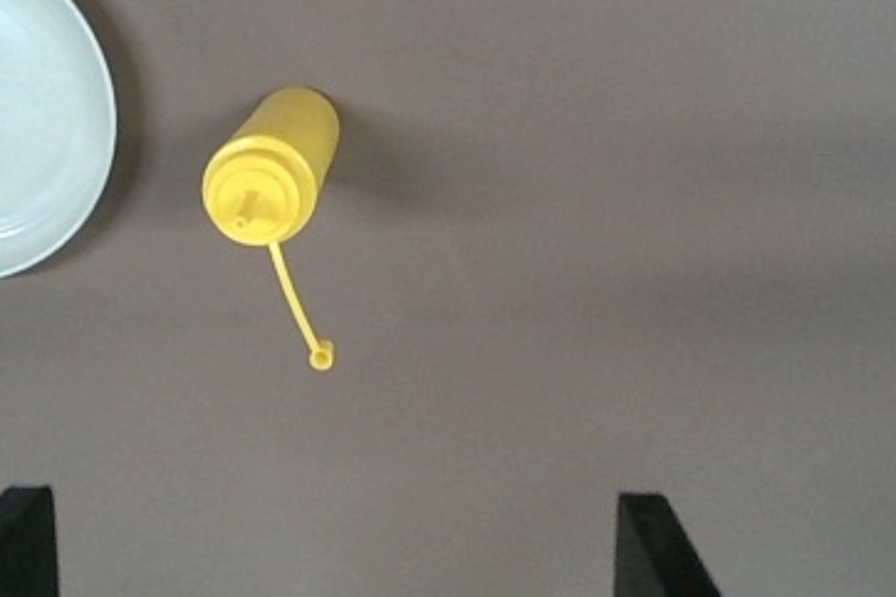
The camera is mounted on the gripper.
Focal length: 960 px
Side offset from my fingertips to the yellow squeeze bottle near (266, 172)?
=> 4.4cm to the left
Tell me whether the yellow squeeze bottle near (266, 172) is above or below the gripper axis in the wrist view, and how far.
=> 3.1cm up
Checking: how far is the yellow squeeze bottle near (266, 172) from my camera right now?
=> 39.0cm
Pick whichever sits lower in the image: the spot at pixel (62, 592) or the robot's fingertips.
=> the spot at pixel (62, 592)
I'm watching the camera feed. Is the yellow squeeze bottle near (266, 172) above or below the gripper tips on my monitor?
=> above
